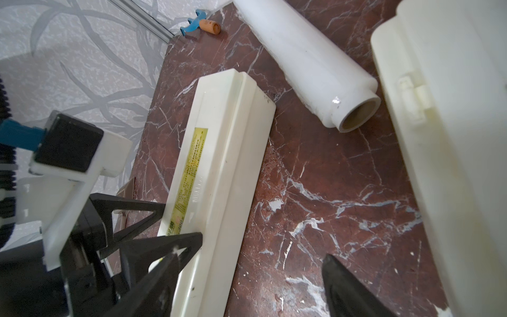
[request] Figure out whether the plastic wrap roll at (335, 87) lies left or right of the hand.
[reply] right
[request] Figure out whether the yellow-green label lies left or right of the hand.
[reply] left
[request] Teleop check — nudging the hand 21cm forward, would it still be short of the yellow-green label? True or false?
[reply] False
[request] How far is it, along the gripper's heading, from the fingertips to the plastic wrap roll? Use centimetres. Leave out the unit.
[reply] 10.9
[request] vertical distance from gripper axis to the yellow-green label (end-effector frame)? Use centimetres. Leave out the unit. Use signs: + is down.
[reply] -1.8
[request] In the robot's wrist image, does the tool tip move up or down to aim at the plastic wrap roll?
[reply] up
